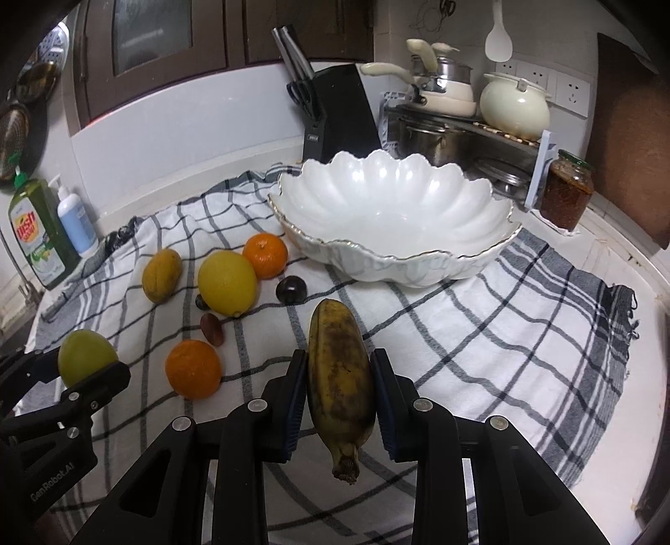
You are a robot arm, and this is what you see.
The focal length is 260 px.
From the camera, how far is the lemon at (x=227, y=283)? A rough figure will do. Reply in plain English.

The distance from the camera to the lemon at (x=227, y=283) is 0.20 m.

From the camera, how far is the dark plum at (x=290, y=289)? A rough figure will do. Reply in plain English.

The distance from the camera to the dark plum at (x=290, y=289) is 0.23 m.

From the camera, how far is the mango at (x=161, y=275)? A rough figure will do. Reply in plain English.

The distance from the camera to the mango at (x=161, y=275) is 0.24 m.

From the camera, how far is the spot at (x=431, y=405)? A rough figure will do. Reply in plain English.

The distance from the camera to the spot at (x=431, y=405) is 0.07 m.

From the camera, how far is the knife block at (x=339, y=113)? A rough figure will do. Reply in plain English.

The distance from the camera to the knife block at (x=339, y=113) is 0.42 m.

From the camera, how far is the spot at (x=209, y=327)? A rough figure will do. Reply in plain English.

The distance from the camera to the spot at (x=209, y=327) is 0.20 m.

